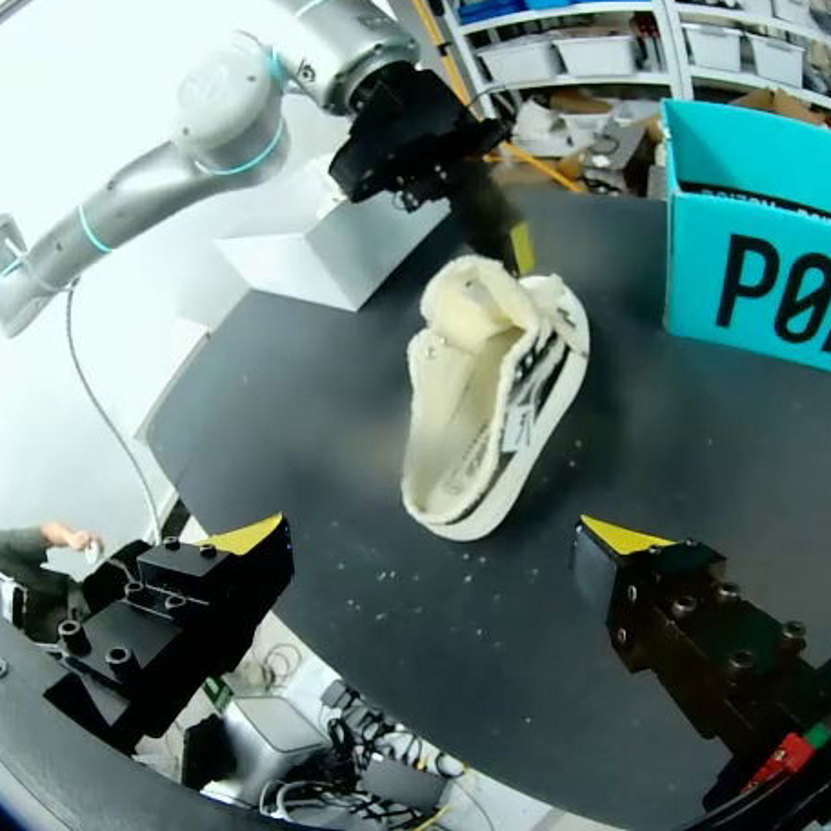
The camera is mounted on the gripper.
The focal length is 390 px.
The depth of the shoe located at column 486, row 386 is 13 inches.
Physically, the shoe located at column 486, row 386 is about 8 inches in length.
The breadth of the shoe located at column 486, row 386 is about 5 inches.
